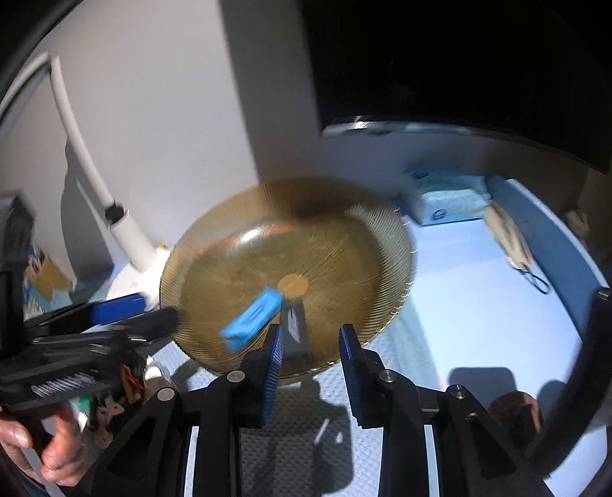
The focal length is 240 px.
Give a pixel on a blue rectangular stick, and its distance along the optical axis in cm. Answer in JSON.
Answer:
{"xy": [253, 319], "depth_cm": 22.5}

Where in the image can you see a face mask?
[513,245]

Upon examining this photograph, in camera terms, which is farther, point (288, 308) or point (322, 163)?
point (322, 163)

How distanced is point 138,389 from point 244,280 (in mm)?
196

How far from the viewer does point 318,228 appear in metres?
0.326

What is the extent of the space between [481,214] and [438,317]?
22.9 centimetres

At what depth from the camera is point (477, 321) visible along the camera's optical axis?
21.5cm

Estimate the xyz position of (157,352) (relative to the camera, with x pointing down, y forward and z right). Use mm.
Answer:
(105, 243, -193)

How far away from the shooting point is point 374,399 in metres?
0.070

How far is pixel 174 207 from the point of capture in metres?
0.344

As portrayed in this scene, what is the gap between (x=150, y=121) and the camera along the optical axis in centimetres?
23.1

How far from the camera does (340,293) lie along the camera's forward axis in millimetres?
262

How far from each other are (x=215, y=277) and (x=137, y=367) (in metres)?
0.155

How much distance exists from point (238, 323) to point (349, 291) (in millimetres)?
124

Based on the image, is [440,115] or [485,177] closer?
[440,115]

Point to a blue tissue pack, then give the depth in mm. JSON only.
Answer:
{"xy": [444, 203], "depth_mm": 301}

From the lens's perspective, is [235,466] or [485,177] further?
[485,177]

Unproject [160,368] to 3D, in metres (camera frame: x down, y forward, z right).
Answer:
(0.113, 0.217, -0.171)

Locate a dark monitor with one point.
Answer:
(459, 57)

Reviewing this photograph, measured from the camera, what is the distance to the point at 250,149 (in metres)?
0.301

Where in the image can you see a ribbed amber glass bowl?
[356, 245]

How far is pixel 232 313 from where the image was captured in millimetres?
255

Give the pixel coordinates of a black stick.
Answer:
(295, 327)
